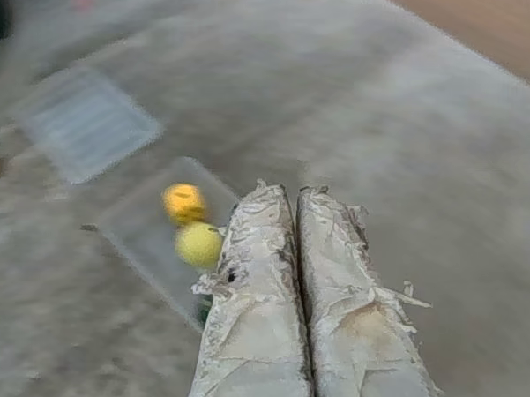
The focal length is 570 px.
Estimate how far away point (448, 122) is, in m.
1.00
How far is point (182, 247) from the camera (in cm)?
83.0
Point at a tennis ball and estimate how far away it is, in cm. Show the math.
Location: (199, 238)
Endpoints: (192, 265), (204, 223)
Size in the image = √((204 − 192)² + (265 − 223)²) = 44 px
Physical size ≈ 6.3 cm
Depth = focal length × physical size ÷ size in the image = 570 × 6.3 ÷ 44 = 81.6 cm
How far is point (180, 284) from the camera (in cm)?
84.9
